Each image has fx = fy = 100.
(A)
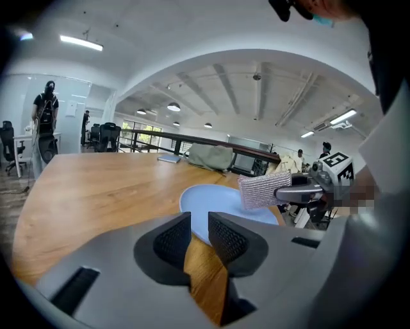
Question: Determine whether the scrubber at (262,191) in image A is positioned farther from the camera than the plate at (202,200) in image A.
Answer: No.

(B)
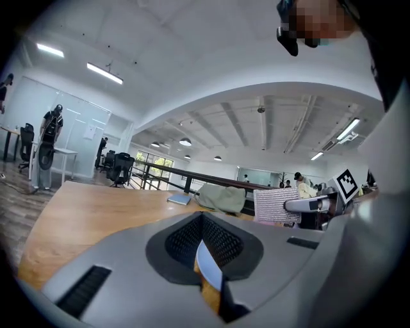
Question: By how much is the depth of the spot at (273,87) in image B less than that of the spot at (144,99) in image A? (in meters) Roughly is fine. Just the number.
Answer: 3.3

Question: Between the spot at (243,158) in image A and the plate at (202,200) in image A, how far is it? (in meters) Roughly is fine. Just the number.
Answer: 5.1

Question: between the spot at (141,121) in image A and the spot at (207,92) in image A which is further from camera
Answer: spot at (141,121) in image A

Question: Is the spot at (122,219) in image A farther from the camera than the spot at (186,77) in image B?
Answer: No.

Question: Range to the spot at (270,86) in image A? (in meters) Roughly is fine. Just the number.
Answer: 2.3

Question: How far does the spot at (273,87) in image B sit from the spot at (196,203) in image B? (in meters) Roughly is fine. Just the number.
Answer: 1.5

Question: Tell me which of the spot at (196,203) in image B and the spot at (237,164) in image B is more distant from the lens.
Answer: spot at (237,164) in image B

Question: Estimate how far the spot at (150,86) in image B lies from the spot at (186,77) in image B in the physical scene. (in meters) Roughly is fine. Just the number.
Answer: 1.4

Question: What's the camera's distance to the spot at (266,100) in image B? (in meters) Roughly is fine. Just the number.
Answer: 2.2

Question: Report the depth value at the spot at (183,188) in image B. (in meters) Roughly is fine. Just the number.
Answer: 1.2

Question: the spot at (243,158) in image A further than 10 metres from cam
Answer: No.

